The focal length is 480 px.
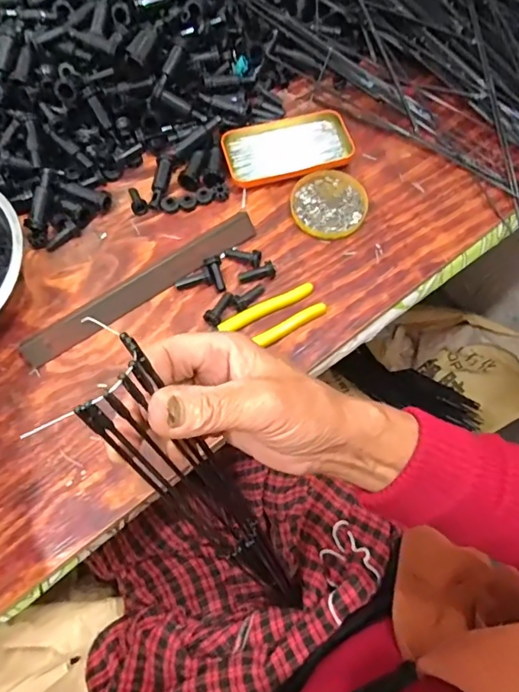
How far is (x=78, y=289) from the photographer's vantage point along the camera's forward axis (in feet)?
1.651

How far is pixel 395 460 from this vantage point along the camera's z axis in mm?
292

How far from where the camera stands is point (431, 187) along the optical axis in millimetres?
549

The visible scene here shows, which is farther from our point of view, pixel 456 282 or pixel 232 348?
pixel 456 282

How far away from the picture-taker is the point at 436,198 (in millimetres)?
543

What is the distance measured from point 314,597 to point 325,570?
0.041m

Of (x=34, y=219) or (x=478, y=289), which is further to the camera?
(x=478, y=289)

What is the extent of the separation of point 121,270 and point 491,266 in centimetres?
95.3

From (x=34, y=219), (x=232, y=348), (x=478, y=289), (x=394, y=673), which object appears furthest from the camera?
(x=478, y=289)

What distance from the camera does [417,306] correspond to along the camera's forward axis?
3.674ft

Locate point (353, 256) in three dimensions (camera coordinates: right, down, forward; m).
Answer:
(0.101, -0.096, 0.515)

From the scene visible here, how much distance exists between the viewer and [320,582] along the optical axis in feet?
1.677

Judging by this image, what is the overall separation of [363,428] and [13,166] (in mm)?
477

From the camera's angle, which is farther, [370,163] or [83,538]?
[370,163]

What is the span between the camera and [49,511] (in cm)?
42.1

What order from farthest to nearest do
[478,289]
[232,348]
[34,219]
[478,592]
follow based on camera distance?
[478,289] → [34,219] → [478,592] → [232,348]

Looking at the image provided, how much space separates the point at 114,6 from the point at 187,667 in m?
0.732

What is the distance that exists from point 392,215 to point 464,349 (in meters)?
0.743

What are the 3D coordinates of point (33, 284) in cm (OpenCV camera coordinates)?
(-24.1, -6.5, 51.0)

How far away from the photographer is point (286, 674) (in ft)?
1.468

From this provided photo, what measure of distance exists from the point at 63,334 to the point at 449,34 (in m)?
0.565

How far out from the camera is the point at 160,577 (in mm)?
556

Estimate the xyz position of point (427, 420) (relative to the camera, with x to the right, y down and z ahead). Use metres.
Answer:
(0.105, 0.046, 0.298)
